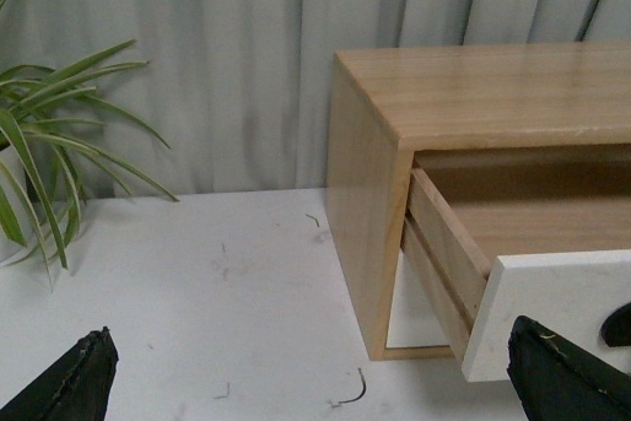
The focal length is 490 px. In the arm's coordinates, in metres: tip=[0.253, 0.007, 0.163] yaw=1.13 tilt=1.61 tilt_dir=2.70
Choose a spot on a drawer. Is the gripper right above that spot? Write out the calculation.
Drawer: at (560, 305)
Going straight down, the gripper lands: below the image
Error right in the image: about 0.141 m
Error up in the image: about 0.106 m
Image right, in the arm's axes = (cos(yaw), sin(yaw)) = (cos(1.13), sin(1.13)) = (0.427, 0.904)
Image up, in the arm's axes = (-sin(yaw), cos(yaw)) = (-0.904, 0.427)
Move = error right * image right + error up * image up = 0.141 * (0.427, 0.904) + 0.106 * (-0.904, 0.427) = (-0.036, 0.173) m
Goal = tip + move = (0.253, 0.007) + (-0.036, 0.173) = (0.217, 0.180) m
Length of the move = sqrt((-0.036)^2 + 0.173^2) = 0.177 m
Lined up (within 0.02 m)? 0.177 >= 0.02, so no
